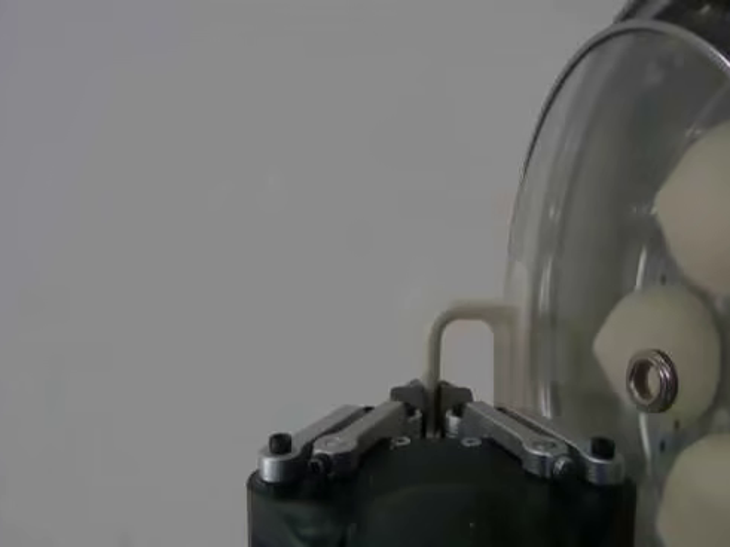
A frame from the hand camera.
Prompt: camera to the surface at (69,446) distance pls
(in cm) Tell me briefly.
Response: Looks like 56.1 centimetres.

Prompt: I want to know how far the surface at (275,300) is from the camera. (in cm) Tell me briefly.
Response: 56.8 centimetres.

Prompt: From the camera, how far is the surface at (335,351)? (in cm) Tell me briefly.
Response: Around 56.3 centimetres.

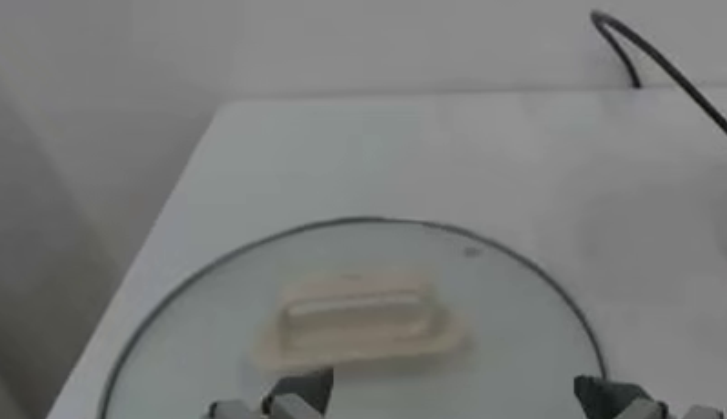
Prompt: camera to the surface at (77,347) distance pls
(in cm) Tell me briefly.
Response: Looks like 87.7 centimetres.

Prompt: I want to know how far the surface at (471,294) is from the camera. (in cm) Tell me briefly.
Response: 38.2 centimetres.

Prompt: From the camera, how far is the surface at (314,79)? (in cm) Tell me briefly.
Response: Around 64.7 centimetres.

